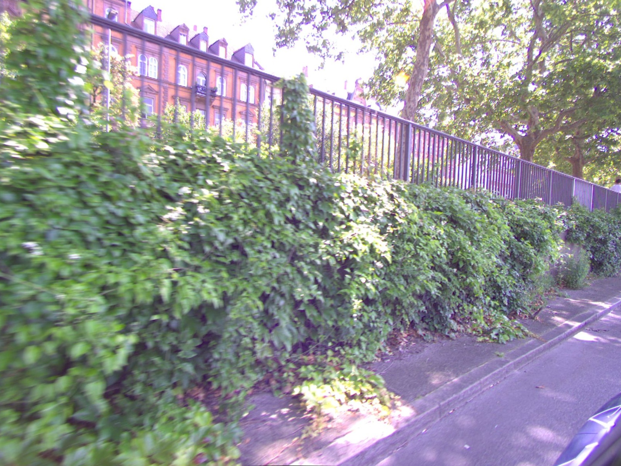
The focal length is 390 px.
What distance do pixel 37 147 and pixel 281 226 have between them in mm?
1699

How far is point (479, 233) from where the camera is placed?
16.9ft

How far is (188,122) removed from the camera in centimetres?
286

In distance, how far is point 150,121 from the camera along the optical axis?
2.83 metres

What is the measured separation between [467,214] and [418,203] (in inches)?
35.5

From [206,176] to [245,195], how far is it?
314 millimetres

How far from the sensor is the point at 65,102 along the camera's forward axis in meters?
2.28

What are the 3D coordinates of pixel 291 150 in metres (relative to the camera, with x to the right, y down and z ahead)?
(-0.18, -0.75, 3.59)

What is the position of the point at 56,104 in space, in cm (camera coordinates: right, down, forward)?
(-154, -75, 226)

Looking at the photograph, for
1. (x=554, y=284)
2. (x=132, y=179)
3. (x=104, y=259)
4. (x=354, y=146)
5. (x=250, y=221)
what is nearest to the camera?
(x=104, y=259)

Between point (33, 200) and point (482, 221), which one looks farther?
point (482, 221)

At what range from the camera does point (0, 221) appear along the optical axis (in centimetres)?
161

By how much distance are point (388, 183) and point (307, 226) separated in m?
1.26

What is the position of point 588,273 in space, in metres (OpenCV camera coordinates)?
(7.60, 1.07, 10.93)

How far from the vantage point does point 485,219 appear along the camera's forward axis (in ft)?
17.4

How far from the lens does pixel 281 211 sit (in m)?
3.02

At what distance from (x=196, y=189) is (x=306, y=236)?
1.08 m

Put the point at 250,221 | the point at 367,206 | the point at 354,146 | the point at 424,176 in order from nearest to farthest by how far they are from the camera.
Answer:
1. the point at 250,221
2. the point at 367,206
3. the point at 354,146
4. the point at 424,176

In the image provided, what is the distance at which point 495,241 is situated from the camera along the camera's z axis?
211 inches

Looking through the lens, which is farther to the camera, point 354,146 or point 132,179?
point 354,146

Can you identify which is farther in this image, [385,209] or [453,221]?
[453,221]

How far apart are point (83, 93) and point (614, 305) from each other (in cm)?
886

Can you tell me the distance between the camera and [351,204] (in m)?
3.95
